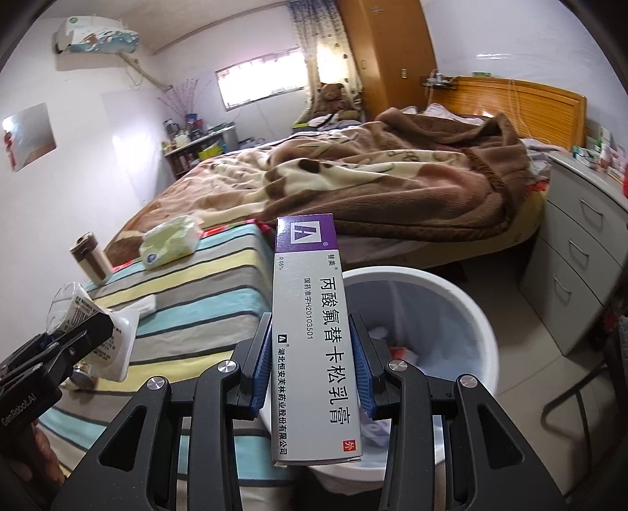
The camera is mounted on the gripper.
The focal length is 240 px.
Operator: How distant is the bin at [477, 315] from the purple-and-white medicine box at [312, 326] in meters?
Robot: 0.199
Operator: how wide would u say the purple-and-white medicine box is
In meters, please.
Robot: 0.033
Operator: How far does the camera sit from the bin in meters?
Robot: 0.199
